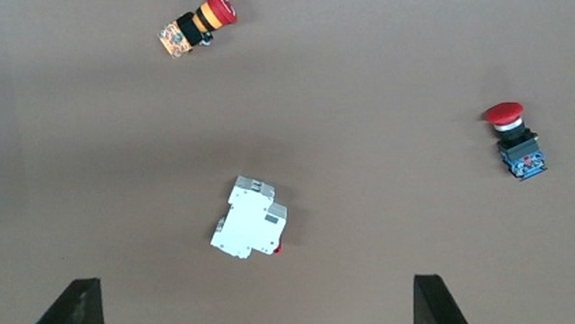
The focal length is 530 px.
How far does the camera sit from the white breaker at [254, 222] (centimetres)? 56.6 cm
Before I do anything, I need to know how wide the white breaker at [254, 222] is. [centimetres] 5.9 cm
